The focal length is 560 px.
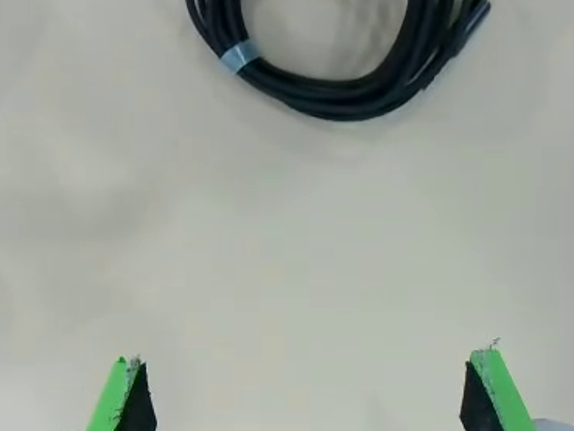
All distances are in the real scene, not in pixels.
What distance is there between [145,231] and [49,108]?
89mm

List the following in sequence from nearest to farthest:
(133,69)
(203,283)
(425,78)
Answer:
(425,78) → (133,69) → (203,283)

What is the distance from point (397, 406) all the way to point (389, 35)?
0.703ft

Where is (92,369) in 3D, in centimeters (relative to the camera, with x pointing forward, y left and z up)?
(33.2, 12.3, -9.6)

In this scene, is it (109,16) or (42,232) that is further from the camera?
(42,232)

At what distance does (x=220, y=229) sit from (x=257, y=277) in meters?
0.034

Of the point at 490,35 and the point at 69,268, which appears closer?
the point at 490,35

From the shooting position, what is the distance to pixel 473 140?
285 millimetres

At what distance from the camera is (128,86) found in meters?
0.291

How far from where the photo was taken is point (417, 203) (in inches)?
11.62

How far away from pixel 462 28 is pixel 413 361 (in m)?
0.187

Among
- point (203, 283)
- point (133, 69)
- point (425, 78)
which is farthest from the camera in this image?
point (203, 283)

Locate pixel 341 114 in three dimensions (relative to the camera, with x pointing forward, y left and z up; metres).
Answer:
(0.276, -0.027, 0.050)

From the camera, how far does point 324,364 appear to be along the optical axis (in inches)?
12.61

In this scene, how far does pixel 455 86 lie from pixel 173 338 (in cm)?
21.2

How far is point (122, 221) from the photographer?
0.308 metres

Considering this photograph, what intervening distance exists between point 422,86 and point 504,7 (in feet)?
0.216

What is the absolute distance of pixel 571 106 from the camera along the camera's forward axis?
0.277 meters

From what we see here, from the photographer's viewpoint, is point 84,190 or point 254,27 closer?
point 254,27

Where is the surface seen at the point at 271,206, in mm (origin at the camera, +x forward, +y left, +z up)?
(301, 8, 5)

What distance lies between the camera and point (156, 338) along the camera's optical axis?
32.3 centimetres

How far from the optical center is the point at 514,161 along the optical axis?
0.286 meters

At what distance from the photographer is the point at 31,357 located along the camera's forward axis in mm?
334
